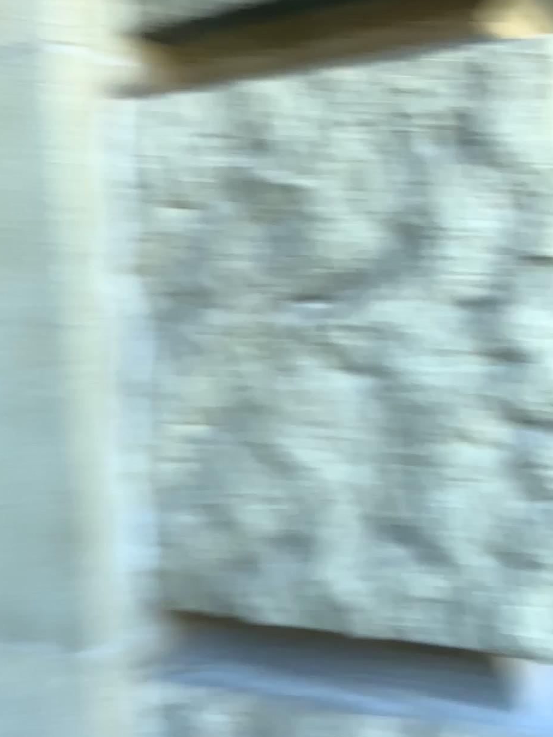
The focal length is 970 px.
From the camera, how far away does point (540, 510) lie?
2.28 feet

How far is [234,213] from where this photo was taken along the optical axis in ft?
2.57

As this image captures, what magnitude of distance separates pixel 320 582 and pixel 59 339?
0.30 m

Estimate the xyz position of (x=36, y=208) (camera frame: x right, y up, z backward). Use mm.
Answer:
(-200, 133, -807)

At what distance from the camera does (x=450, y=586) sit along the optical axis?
724mm

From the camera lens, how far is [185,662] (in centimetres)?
88

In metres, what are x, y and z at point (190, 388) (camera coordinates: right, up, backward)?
(-0.07, -0.02, -0.81)

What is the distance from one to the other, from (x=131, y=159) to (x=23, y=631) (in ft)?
1.38

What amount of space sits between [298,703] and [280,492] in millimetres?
178

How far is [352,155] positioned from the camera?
2.41 feet

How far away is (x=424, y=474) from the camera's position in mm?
729

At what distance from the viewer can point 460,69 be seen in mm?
694

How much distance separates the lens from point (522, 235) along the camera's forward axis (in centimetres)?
68

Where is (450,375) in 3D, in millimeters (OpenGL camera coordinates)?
(127, -5, -710)

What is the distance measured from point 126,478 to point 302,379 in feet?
0.64

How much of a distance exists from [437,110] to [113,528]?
1.45 ft

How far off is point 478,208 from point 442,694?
39 cm

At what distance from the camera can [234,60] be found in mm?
864
